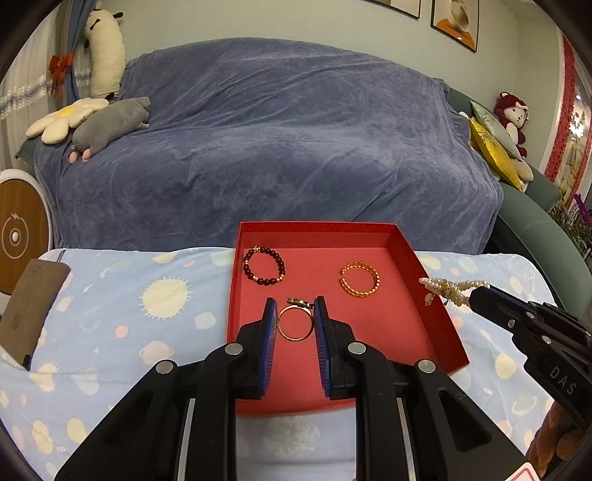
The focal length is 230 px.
**Question:** For this photo, is the surface at [345, 189] or the surface at [267, 291] closer to the camera?
**Answer:** the surface at [267, 291]

**Question:** For this photo, is the surface at [257, 90] or the surface at [389, 184] closer to the camera?
**Answer:** the surface at [389, 184]

**Question:** For this photo, is the surface at [138, 174] or the surface at [460, 332] closer to the camera?
**Answer:** the surface at [460, 332]

**Question:** For this image, determine the depth of the surface at [211, 175]. Roughly is fine.
**Answer:** about 650 mm

**Question:** The surface at [138, 174] is how far from the surface at [345, 189]? Roughly is fine.
**Answer:** about 698 mm

